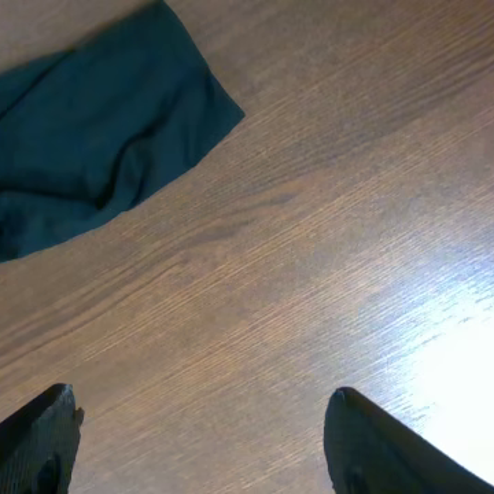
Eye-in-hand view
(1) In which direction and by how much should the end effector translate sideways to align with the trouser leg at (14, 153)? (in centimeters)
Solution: 15.9 cm left
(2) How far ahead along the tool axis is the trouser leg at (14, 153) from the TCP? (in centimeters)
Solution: approx. 30.1 cm
